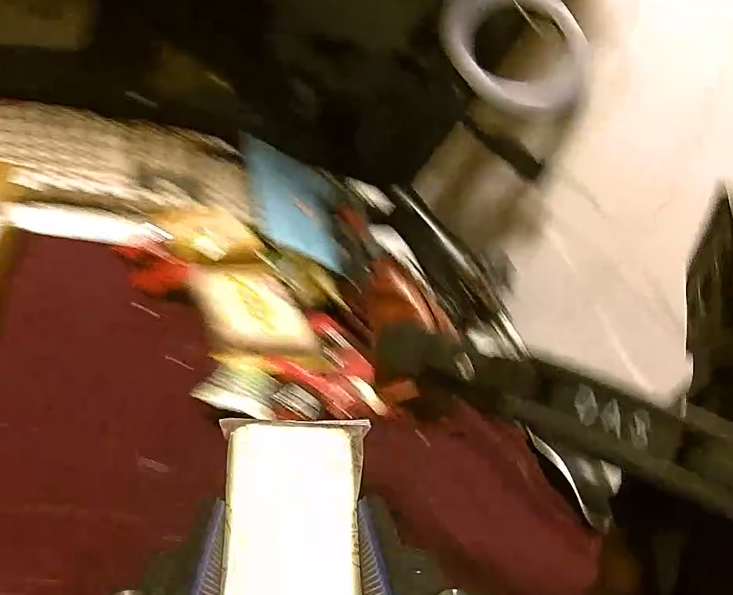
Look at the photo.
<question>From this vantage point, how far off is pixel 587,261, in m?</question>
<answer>Roughly 0.445 m from the viewpoint.</answer>
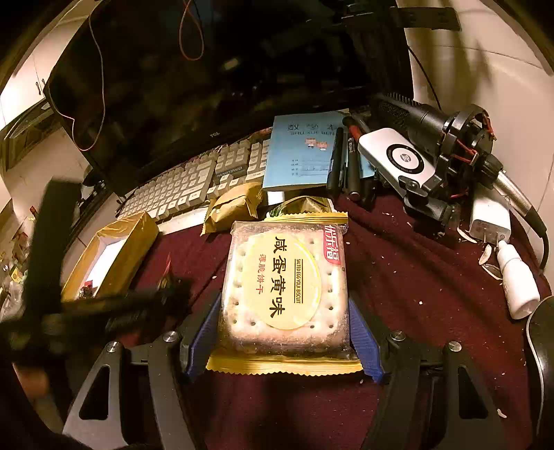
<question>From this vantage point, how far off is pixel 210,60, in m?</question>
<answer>Roughly 0.228 m from the viewpoint.</answer>
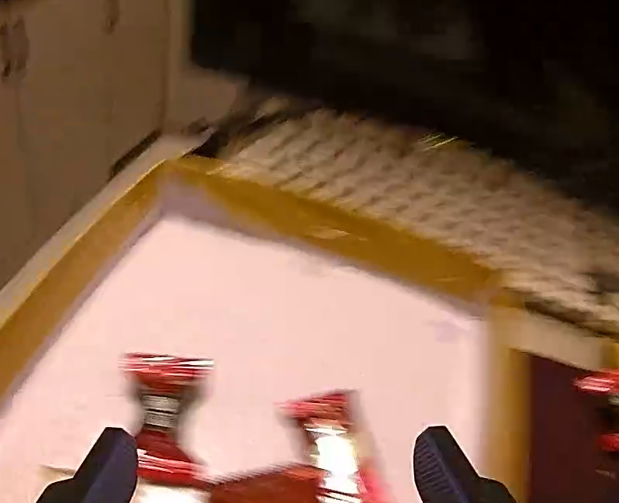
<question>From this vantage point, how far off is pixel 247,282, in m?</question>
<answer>Roughly 0.281 m from the viewpoint.</answer>
